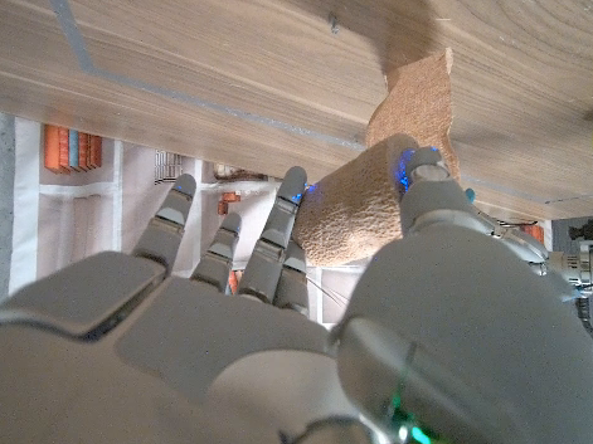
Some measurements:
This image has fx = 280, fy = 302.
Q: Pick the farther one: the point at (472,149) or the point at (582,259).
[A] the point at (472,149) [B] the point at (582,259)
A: A
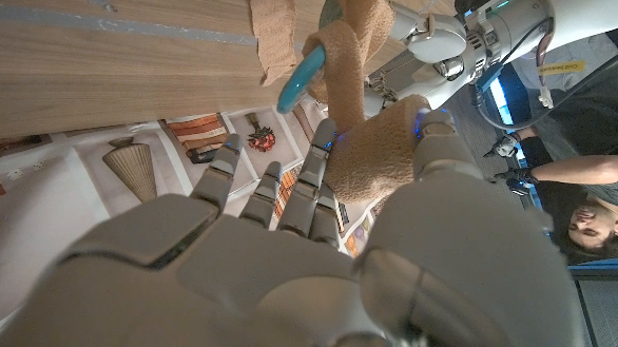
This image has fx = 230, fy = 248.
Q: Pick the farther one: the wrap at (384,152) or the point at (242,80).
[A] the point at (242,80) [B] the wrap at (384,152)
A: A
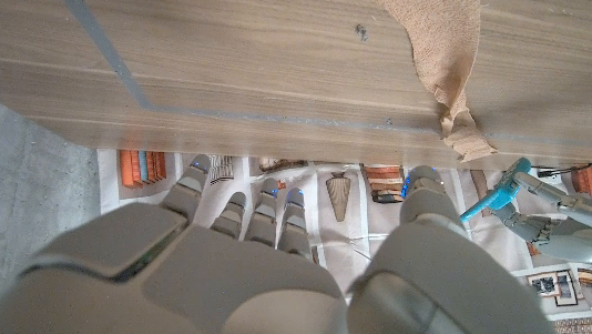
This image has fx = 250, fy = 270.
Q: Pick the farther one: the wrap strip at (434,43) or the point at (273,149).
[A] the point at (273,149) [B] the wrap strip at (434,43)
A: A
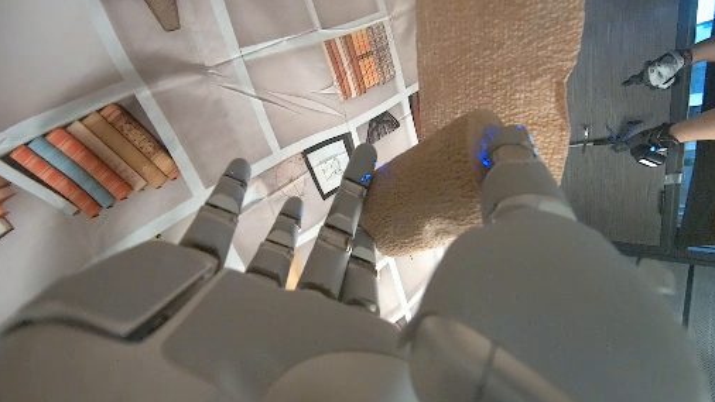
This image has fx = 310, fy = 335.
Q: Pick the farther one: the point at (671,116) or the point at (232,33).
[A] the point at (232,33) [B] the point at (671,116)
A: B
